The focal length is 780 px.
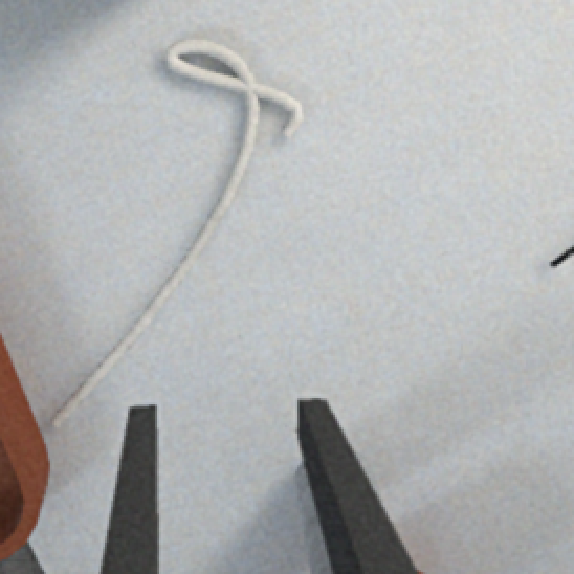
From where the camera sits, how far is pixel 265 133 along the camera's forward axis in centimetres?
28.7

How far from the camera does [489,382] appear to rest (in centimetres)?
34.1

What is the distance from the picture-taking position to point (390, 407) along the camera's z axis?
0.341 meters

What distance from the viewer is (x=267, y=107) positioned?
28.3cm

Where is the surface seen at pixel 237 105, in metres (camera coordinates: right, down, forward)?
(-0.018, -0.067, 0.282)

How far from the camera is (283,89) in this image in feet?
0.922

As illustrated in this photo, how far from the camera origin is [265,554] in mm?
366

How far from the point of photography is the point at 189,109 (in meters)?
0.280

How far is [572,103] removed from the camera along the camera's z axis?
29.6 centimetres

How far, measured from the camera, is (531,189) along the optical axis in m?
0.308
